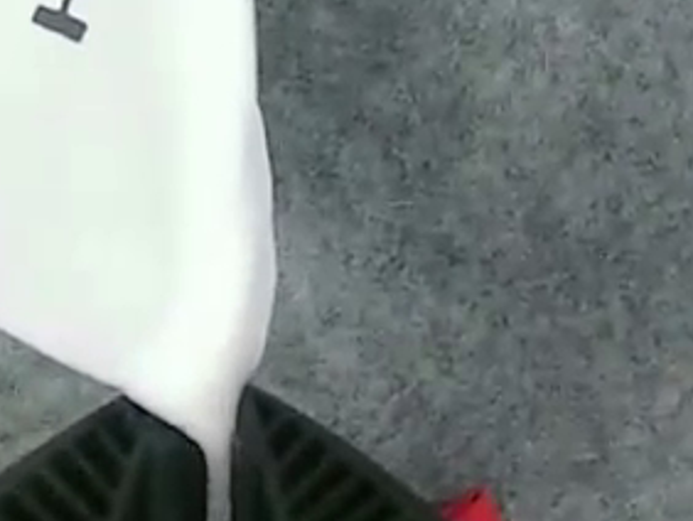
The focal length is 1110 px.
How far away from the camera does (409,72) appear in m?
0.260

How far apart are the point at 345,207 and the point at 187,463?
14.3 centimetres

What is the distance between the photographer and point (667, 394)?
0.993 feet

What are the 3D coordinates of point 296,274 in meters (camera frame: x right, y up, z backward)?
(-0.012, -0.003, -0.259)

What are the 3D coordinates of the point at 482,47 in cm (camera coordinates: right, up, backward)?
(3.3, 5.1, -26.5)

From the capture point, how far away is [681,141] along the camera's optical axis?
0.290 m

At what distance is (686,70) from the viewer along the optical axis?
0.286 m

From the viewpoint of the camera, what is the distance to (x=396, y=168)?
263 mm

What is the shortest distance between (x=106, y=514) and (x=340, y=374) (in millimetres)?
161

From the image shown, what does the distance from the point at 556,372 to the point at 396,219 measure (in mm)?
62

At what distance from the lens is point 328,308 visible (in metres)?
0.263

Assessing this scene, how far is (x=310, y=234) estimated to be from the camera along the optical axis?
25.9 cm

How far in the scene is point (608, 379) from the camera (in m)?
0.295

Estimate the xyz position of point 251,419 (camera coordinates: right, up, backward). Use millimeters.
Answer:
(-11, -18, -126)

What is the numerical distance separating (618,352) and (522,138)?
2.53 inches

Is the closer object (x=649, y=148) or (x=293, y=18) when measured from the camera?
(x=293, y=18)

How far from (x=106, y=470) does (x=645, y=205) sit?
0.205 metres

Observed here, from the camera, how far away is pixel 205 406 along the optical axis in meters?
0.129

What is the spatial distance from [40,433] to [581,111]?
0.151m
